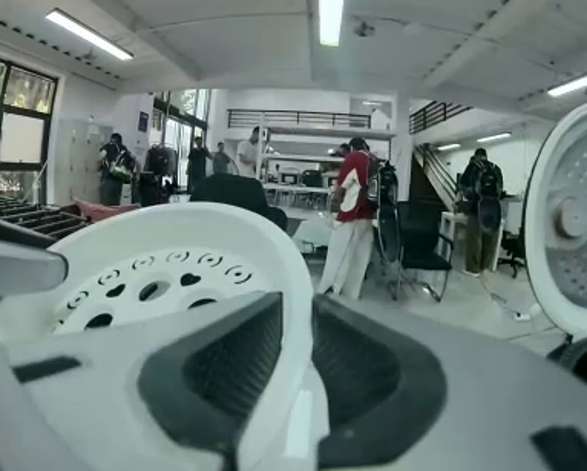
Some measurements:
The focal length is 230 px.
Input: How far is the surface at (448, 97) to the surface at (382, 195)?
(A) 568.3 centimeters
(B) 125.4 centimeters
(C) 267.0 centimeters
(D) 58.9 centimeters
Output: C
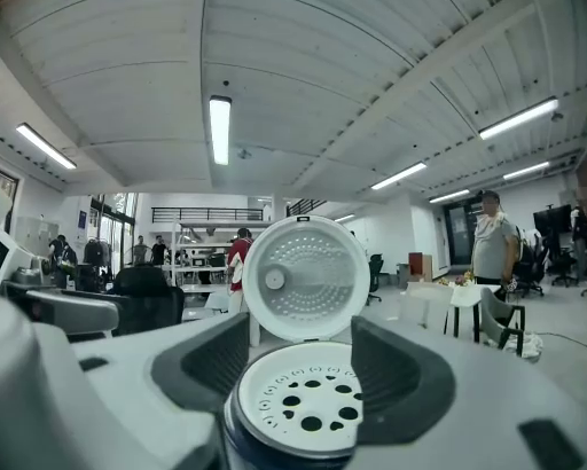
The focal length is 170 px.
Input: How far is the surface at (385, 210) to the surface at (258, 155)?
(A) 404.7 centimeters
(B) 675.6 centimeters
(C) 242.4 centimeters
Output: A
